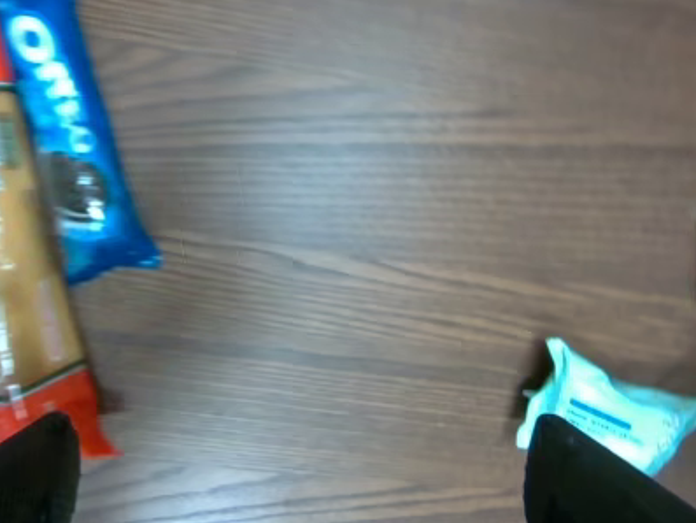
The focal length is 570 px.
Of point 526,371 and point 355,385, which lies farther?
point 526,371

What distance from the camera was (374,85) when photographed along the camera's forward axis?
40.1cm

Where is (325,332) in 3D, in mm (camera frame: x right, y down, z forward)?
(-17, 51, 412)

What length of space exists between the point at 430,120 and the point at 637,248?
193 millimetres

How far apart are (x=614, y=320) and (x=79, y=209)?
398mm

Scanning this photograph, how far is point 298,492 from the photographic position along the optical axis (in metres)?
0.420

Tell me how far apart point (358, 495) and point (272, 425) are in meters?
0.086

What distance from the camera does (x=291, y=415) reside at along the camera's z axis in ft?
1.354

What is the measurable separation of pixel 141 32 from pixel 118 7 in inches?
0.84

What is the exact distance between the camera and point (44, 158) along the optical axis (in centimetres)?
32.5

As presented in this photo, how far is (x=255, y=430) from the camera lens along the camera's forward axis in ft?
1.338

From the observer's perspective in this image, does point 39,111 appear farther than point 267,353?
No

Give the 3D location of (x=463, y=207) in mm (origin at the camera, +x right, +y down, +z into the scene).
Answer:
(83, -39, 425)

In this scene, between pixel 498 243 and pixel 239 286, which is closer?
pixel 239 286

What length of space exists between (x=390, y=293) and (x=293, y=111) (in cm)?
14.7

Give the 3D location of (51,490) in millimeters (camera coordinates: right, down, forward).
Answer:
(-45, 35, 83)

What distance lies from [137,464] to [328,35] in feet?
1.073

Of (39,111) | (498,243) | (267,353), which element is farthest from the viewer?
(498,243)

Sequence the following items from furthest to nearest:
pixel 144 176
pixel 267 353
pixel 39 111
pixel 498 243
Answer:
pixel 498 243
pixel 267 353
pixel 144 176
pixel 39 111

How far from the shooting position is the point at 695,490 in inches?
19.47

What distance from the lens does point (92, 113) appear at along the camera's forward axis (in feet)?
1.092

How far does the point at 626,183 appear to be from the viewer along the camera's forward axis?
17.80 inches

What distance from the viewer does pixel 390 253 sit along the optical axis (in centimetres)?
41.6
